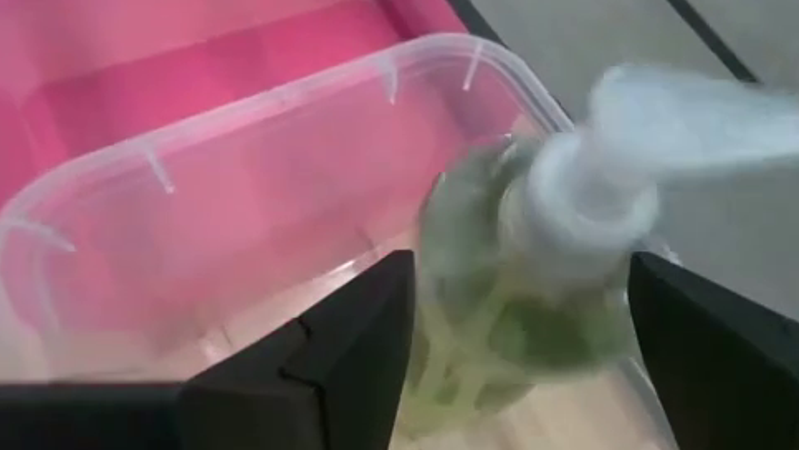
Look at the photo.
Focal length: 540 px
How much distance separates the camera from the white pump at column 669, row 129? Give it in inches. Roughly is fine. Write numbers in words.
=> Three inches
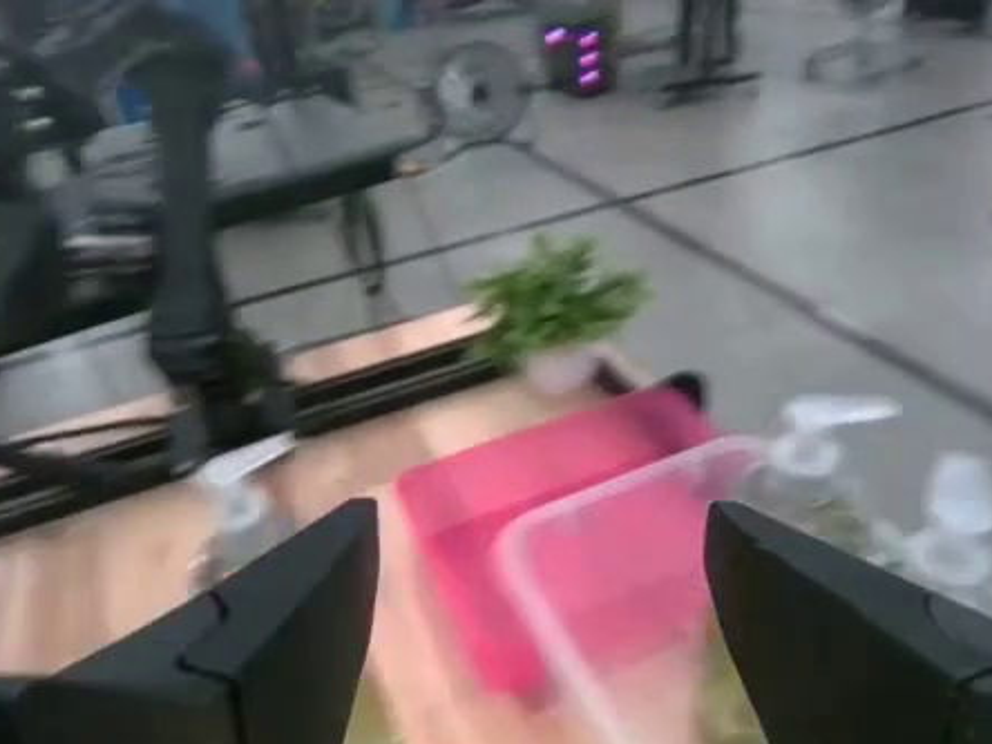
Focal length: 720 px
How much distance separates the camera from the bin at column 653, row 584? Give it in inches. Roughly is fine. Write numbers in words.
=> Eighteen inches
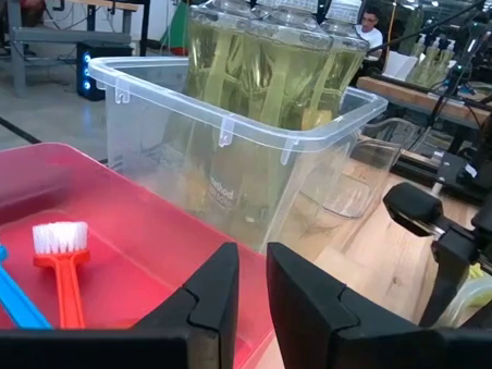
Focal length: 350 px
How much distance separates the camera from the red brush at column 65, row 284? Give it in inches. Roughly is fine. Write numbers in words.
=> Nine inches
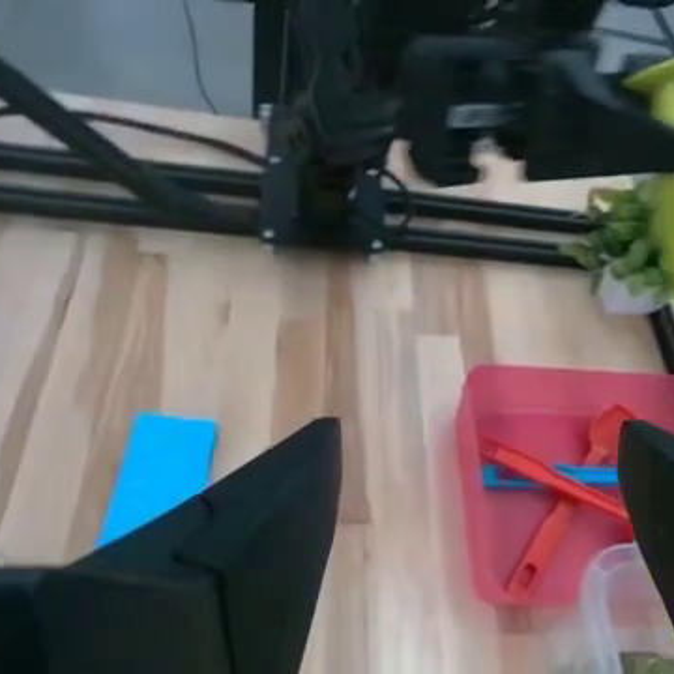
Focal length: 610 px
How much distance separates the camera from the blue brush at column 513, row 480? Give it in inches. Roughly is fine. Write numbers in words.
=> Twenty-one inches
